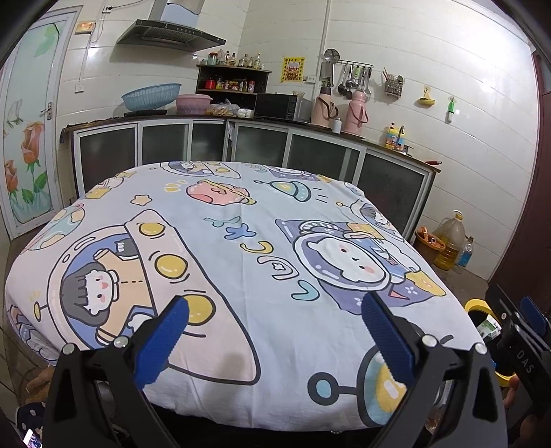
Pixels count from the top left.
<question>So how far away from us is the spot at pixel (x=106, y=310) in this picture in feet?</question>
<answer>0.5</answer>
<question>Let me know the depth of the spot at pixel (x=352, y=58). In feet, please.</question>
<answer>5.0</answer>
<question>Guess how far the spot at pixel (x=166, y=260) is from the lens. In feet, please.</question>
<answer>0.9</answer>
